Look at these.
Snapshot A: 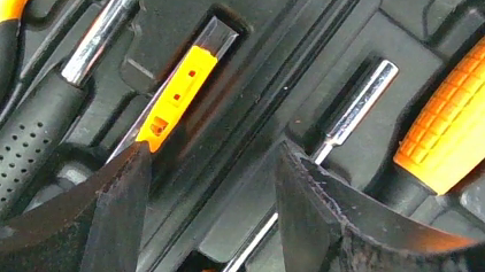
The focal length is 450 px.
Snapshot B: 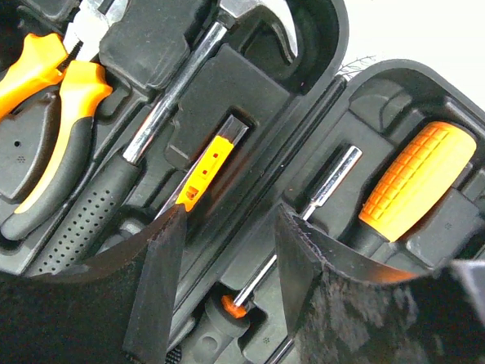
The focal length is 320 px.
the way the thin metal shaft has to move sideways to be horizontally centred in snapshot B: right.
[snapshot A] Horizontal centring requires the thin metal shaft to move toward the right.
